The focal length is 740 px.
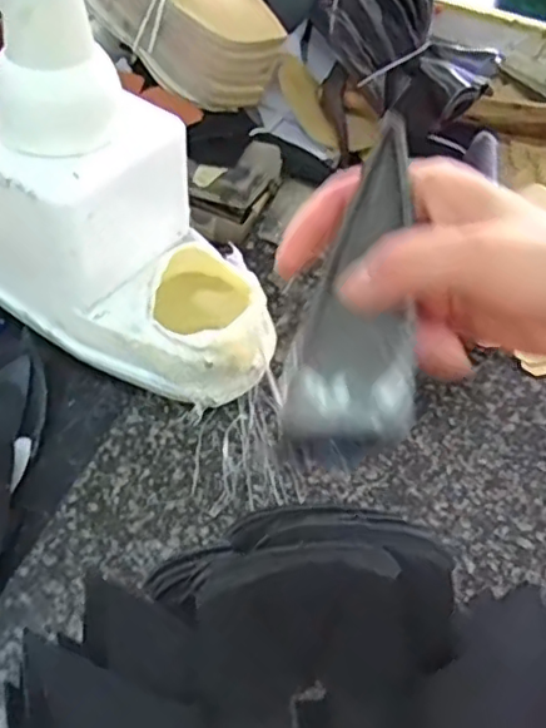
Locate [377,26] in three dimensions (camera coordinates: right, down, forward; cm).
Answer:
(7.4, -23.8, 52.7)

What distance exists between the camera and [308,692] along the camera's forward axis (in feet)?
0.94

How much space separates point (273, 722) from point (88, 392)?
9.95 inches

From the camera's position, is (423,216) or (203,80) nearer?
(423,216)

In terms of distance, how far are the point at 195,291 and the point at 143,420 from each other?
86mm

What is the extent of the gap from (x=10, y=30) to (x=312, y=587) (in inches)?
11.56

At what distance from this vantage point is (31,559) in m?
0.39

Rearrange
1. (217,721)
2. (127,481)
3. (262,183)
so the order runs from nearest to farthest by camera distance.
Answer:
(217,721) → (127,481) → (262,183)

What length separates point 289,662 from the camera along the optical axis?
28.8 centimetres

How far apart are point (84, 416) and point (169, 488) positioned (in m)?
0.08

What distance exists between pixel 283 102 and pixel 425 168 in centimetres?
32.8

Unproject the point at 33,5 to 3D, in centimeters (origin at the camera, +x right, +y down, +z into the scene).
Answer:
(-11.2, -16.7, 34.4)

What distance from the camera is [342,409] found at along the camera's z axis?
0.927ft

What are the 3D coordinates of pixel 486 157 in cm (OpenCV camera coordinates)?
(15.8, -15.3, 55.2)

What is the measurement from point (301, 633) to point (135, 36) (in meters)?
0.44

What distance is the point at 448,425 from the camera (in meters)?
0.45

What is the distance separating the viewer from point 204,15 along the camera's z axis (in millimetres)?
508

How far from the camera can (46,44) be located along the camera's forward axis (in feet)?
1.16

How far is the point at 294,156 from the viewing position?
1.999 feet

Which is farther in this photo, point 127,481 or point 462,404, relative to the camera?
point 462,404

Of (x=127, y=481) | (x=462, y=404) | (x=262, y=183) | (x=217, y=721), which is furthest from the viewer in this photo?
(x=262, y=183)

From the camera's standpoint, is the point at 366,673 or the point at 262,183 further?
the point at 262,183

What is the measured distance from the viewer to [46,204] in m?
0.38
